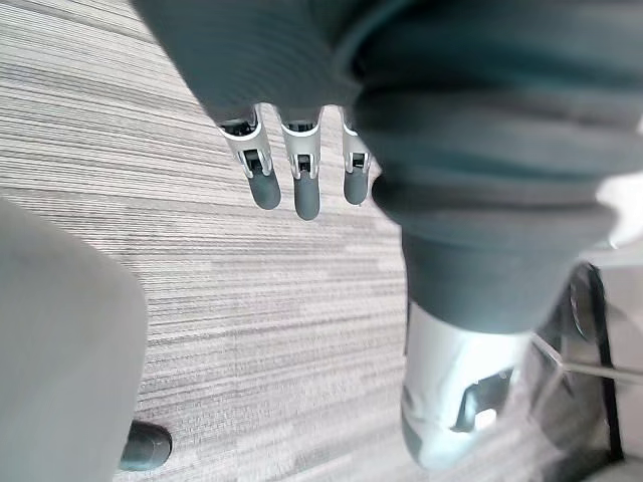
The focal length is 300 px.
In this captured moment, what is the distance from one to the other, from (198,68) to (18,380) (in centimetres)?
13.2

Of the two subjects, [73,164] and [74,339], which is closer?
[74,339]

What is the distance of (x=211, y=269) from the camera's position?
0.52 meters

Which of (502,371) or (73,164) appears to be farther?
(73,164)

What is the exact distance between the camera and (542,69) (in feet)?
0.14

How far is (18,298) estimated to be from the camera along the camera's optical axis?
119mm

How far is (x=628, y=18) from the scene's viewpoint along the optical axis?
0.04 metres

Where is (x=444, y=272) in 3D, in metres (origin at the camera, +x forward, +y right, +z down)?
(0.065, 0.024, 0.005)

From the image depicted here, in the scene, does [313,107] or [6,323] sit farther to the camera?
[6,323]

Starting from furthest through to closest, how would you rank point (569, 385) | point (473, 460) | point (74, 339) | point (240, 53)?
point (569, 385) > point (473, 460) > point (74, 339) > point (240, 53)

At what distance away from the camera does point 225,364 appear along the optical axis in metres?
0.52

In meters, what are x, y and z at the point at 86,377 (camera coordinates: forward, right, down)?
(0.133, -0.108, 0.056)

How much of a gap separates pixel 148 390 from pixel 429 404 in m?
0.51

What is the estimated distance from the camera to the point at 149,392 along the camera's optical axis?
0.46 metres

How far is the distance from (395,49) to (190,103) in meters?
0.59

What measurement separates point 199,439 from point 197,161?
0.46m

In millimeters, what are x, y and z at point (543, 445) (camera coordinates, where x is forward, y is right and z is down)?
(1043, 727, 676)

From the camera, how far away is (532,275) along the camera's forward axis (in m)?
0.06

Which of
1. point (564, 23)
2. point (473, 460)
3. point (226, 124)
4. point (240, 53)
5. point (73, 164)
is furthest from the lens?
point (473, 460)

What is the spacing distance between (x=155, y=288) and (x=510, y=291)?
51.7 cm

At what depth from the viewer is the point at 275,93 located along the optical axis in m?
0.07

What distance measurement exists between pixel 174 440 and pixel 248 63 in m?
0.57

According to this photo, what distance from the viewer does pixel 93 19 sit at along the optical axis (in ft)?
1.55
